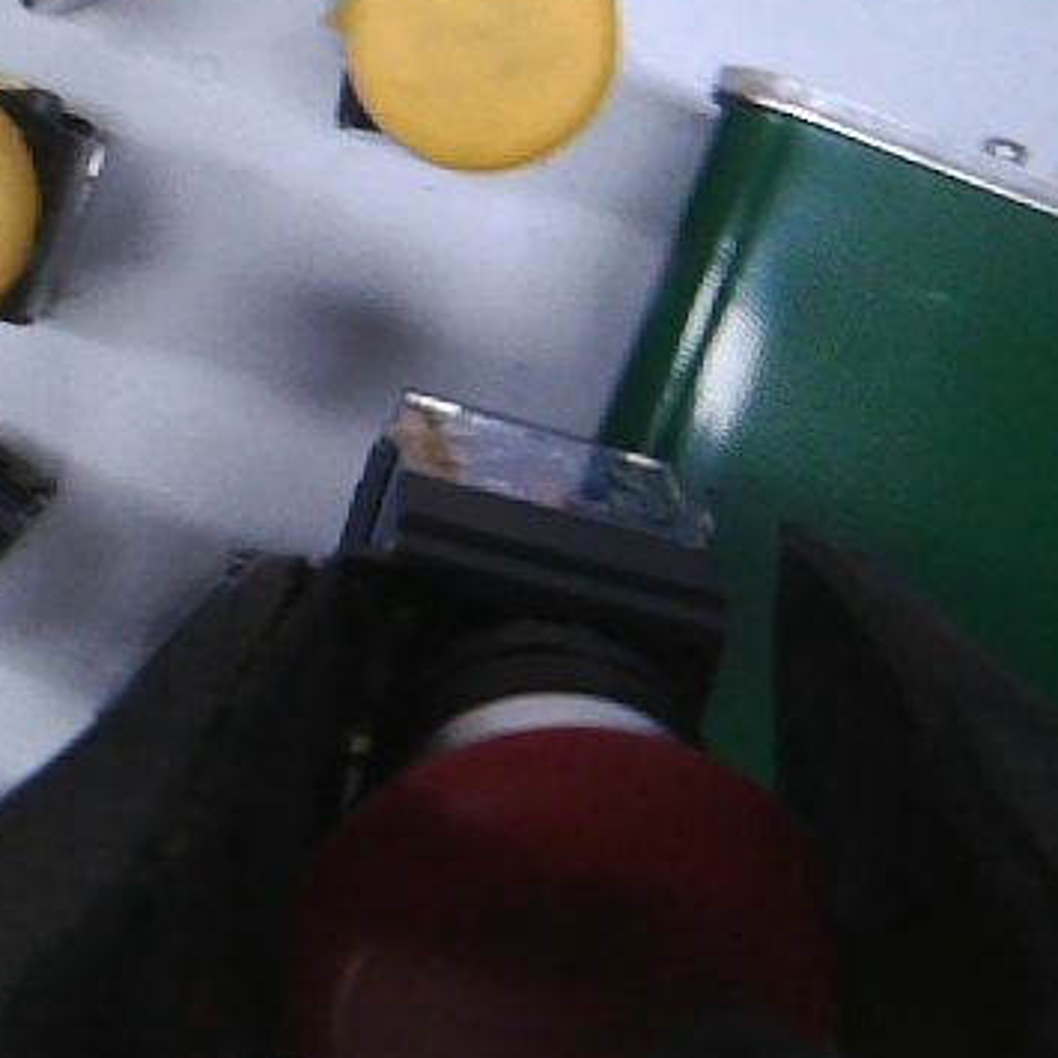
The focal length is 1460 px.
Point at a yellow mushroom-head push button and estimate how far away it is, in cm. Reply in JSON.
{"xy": [475, 19], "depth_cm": 20.2}
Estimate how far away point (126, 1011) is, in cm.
7.3
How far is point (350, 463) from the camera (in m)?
0.280
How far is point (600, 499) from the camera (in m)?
0.144
